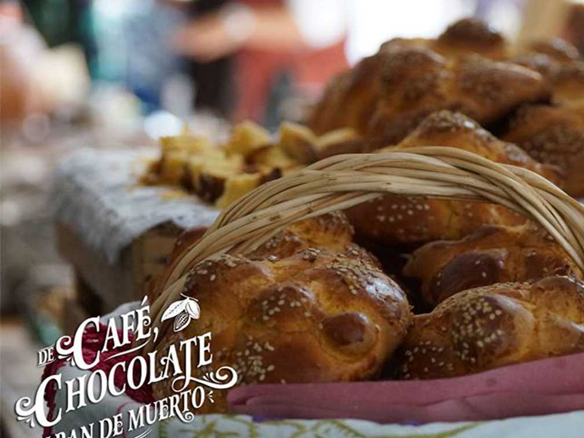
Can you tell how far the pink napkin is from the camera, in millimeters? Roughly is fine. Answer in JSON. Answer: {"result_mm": 891}
